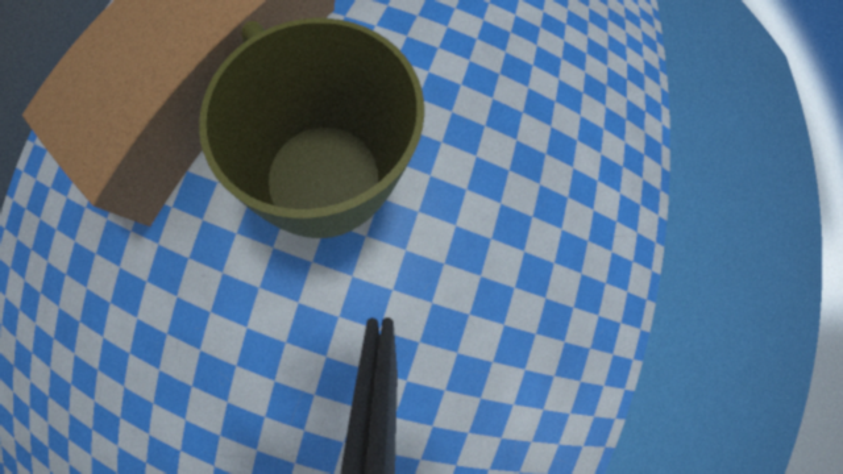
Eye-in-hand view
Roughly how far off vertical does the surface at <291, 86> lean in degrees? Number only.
3
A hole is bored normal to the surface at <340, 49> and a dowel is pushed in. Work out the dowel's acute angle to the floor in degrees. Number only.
1
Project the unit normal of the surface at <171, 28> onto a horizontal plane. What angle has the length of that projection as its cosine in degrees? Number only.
90
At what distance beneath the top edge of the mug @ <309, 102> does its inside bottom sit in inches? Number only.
4
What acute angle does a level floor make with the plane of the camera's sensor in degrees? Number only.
14
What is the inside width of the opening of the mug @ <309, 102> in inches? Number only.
3
